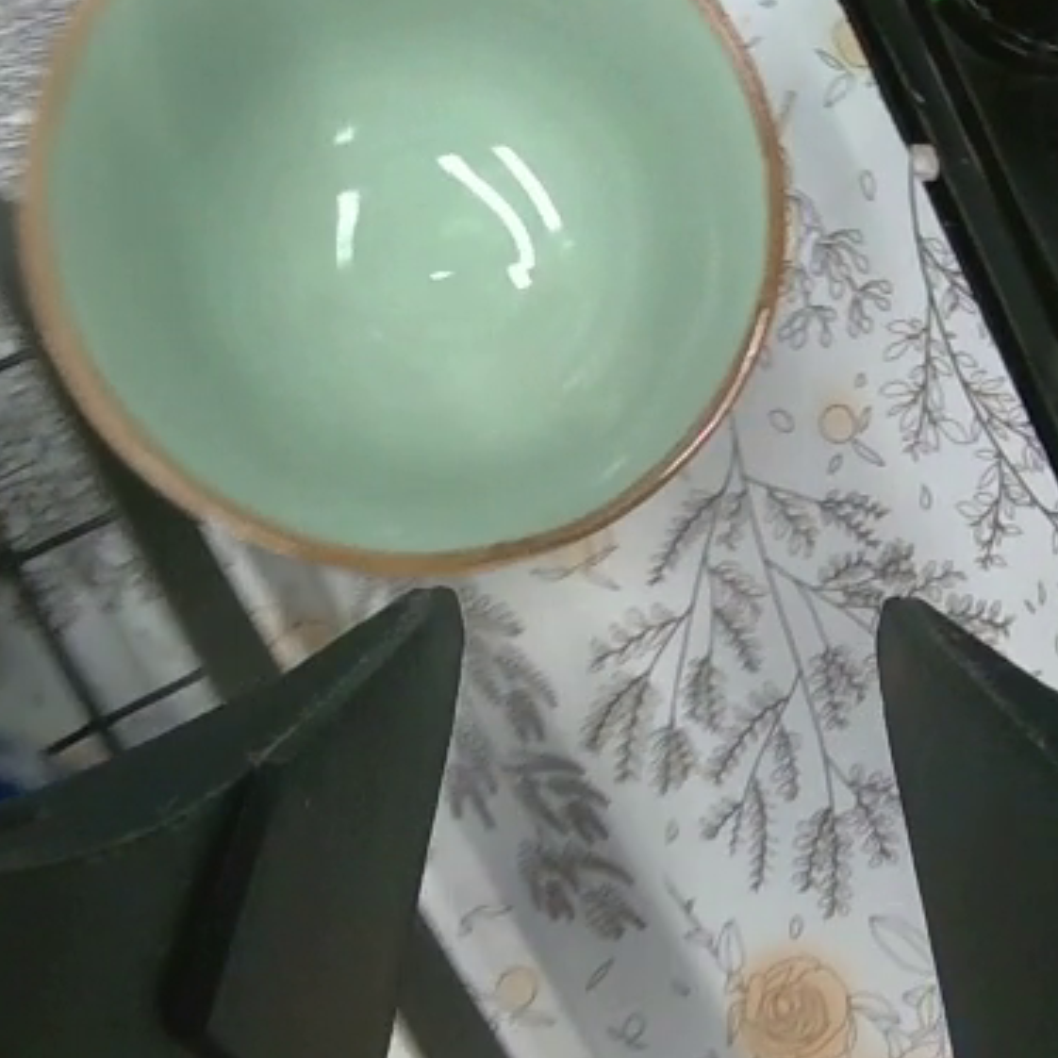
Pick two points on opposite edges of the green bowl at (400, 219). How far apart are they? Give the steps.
True span ≈ 11.9 cm
Opposite edges: (36, 132), (776, 280)
Apparent span = √((776 - 36)² + (280 - 132)²) = 755 px
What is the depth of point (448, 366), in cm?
22.6
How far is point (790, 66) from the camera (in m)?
0.27
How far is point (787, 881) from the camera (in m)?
0.26
